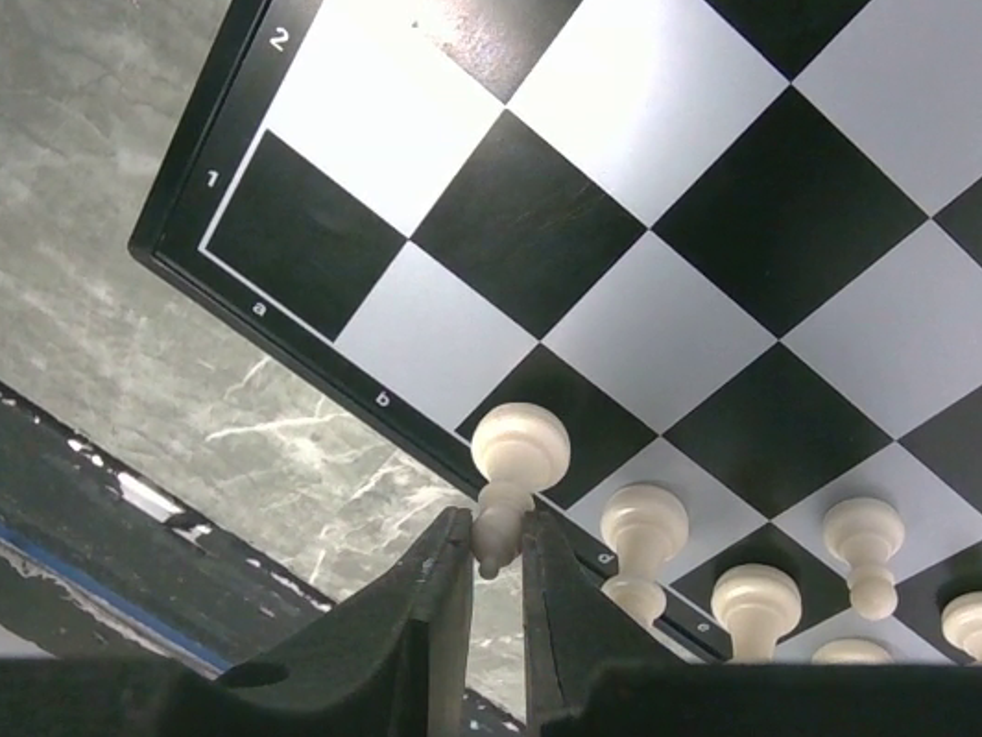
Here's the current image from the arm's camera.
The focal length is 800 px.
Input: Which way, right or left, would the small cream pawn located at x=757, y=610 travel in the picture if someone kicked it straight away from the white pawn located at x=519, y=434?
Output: right
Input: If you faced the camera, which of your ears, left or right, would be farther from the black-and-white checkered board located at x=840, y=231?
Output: right
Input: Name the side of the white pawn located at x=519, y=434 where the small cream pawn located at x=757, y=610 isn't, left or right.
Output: left
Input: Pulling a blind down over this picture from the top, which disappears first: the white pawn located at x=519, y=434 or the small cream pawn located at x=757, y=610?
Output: the white pawn
